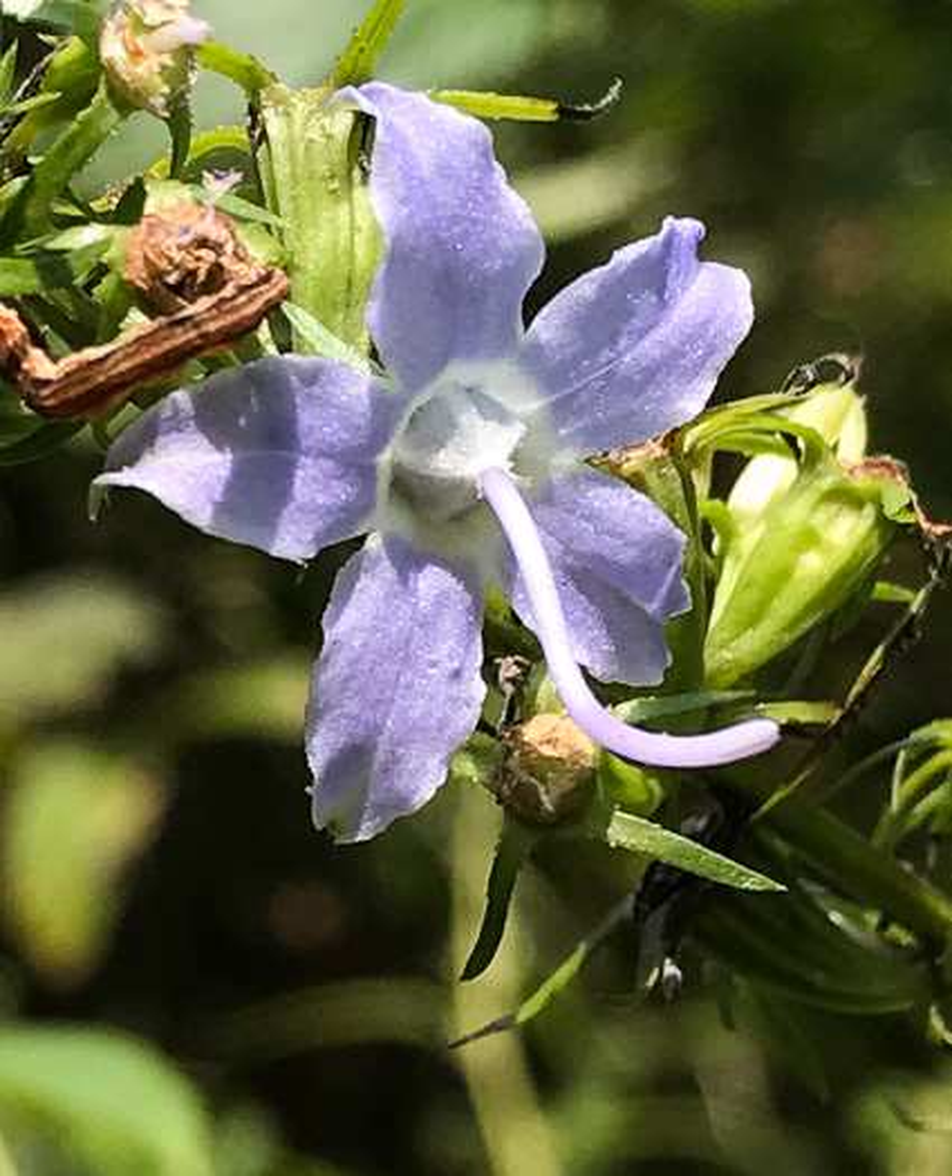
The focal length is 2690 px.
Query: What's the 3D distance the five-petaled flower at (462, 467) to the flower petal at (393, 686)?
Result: Approximately 0.9 cm
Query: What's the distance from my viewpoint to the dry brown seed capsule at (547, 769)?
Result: Approximately 9.5 cm
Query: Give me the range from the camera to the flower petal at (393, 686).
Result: Approximately 9.2 cm
